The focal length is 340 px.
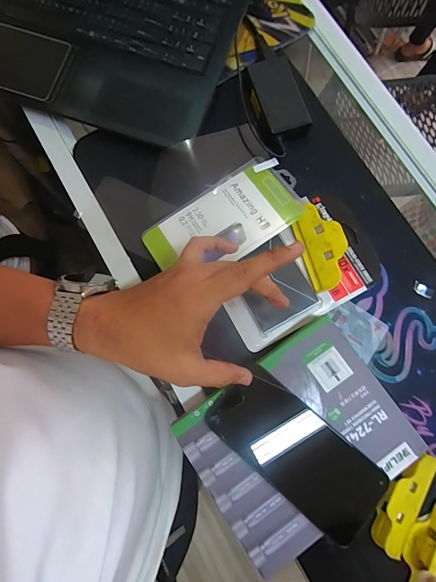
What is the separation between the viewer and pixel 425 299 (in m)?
0.373

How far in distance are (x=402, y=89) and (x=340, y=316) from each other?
1256 mm

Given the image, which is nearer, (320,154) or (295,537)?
(295,537)

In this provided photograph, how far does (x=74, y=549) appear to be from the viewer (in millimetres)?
222

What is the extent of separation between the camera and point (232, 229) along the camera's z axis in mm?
366

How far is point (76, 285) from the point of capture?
0.269 meters

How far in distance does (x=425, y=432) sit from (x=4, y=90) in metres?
0.596

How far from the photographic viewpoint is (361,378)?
33.0 centimetres

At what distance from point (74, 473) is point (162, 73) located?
41.3 centimetres

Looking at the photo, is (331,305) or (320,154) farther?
(320,154)

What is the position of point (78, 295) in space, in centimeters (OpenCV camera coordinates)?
(-11.1, 0.3, 26.7)

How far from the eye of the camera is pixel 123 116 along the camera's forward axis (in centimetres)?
38.4

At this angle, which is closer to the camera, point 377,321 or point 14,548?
point 14,548

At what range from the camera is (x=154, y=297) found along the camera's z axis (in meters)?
0.253

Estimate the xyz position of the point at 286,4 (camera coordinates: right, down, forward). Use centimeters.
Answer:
(9.2, -38.0, 44.6)

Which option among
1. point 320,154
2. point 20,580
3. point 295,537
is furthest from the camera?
point 320,154

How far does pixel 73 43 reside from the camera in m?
0.389

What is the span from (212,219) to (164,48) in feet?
0.702

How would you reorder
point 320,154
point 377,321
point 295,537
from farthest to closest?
point 320,154
point 377,321
point 295,537

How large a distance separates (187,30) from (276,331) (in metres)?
0.367

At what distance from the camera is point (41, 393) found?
0.260 m

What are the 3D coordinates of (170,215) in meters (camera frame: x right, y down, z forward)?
(-0.053, -0.084, 0.375)
